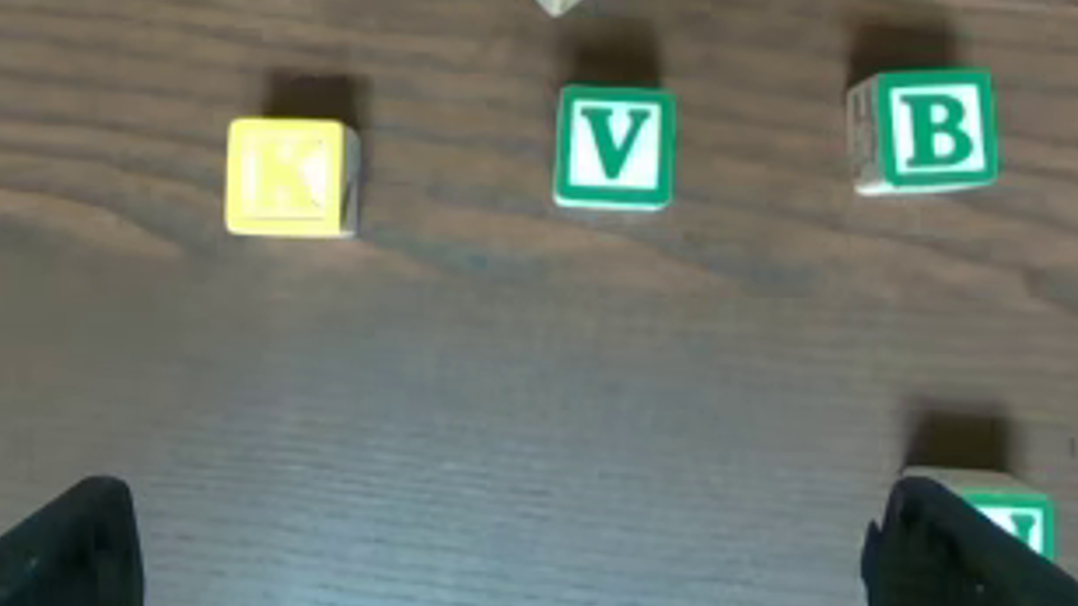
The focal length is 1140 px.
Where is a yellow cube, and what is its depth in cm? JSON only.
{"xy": [295, 159], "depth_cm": 30.0}
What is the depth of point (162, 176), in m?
0.331
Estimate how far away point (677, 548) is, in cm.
31.6
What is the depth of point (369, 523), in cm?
31.9
